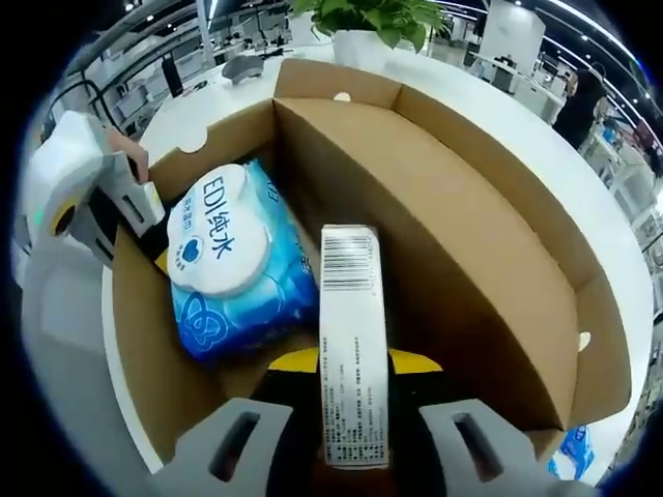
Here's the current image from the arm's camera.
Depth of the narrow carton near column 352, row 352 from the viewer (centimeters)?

approximately 8.3 centimeters

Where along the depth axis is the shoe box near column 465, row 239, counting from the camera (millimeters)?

approximately 83 millimeters

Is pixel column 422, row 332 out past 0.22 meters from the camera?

no

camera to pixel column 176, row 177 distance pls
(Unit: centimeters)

approximately 13.1 centimeters

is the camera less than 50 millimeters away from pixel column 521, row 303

no

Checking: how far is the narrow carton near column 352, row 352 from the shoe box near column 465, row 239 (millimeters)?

approximately 66 millimeters

